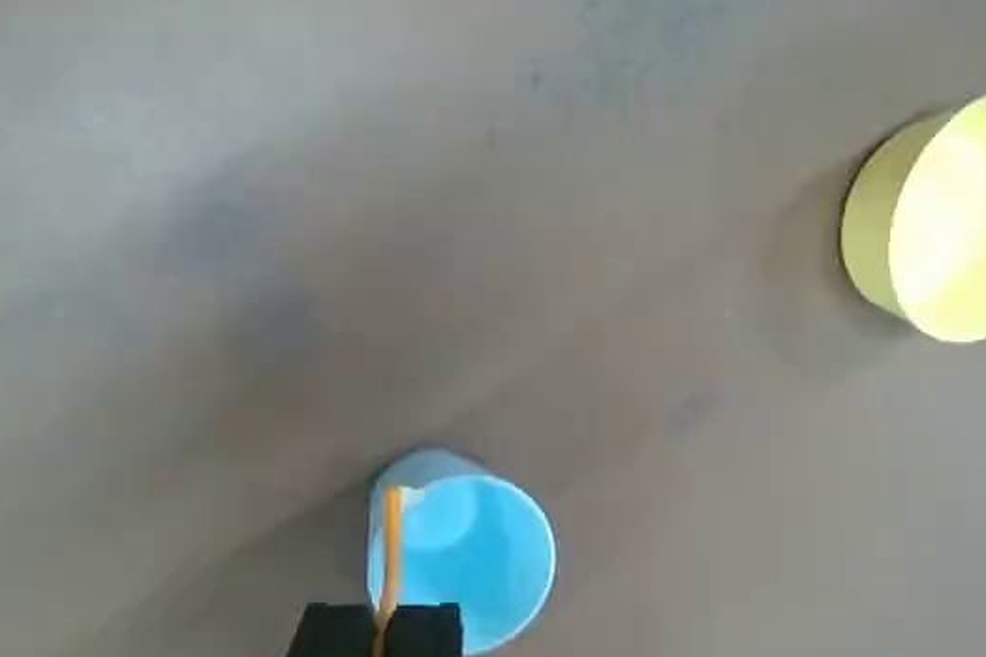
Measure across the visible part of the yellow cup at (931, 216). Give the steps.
Real size ≈ 10.7 cm
Edge pixels: (931, 115), (931, 335)
Size in the image = 335 − 115 = 220 px
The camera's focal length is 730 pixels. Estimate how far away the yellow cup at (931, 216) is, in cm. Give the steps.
Distance from the camera = focal length × real size / size in the image = 730 × 10.7 / 220 = 35.5 cm
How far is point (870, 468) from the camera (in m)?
0.436
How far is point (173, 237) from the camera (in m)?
0.301
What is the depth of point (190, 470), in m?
0.332
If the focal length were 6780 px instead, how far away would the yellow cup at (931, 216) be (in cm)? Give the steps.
Distance from the camera = focal length × real size / size in the image = 6780 × 10.7 / 220 = 329.8 cm
